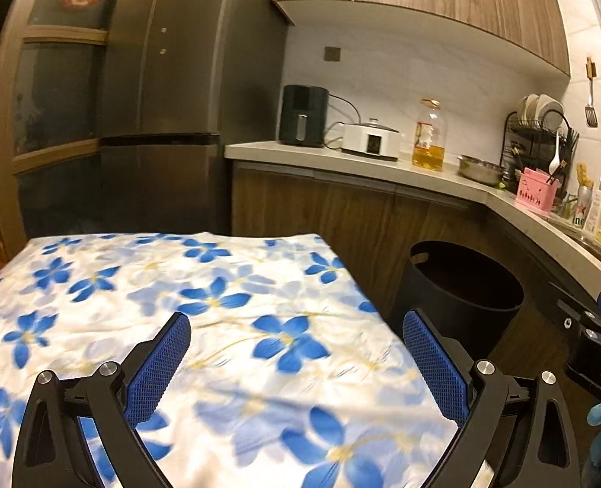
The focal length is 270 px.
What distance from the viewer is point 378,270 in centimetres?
98.4

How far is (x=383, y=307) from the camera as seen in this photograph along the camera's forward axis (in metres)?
1.045

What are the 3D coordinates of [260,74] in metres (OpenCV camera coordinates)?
(-0.183, -0.782, 1.026)

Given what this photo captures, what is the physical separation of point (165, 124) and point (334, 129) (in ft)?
2.678

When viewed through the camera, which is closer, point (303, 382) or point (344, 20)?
point (303, 382)

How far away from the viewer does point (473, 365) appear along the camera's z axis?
65 mm

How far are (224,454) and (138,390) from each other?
6.65 inches

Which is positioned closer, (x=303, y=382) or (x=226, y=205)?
(x=303, y=382)

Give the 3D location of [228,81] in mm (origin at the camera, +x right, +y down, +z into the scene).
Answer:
(-261, -596, 810)

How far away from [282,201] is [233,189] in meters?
0.209

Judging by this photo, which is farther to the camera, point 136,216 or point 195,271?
point 136,216

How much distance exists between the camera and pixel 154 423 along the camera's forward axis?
6.70 inches

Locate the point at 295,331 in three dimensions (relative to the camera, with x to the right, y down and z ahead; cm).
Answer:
(-0.6, 10.9, 31.6)

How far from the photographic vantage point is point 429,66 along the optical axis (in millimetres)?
1054

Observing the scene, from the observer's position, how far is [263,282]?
16.31 inches

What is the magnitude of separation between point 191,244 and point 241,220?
22.65 inches

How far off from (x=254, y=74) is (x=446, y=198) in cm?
93.7

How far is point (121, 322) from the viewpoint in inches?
10.57

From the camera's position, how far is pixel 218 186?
0.947 meters

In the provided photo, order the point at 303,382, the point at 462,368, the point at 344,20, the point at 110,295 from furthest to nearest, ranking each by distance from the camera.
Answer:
the point at 344,20 → the point at 110,295 → the point at 303,382 → the point at 462,368

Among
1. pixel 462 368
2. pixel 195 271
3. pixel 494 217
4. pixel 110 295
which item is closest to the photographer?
pixel 462 368

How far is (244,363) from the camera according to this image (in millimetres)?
257

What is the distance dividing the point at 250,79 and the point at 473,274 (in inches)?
42.22
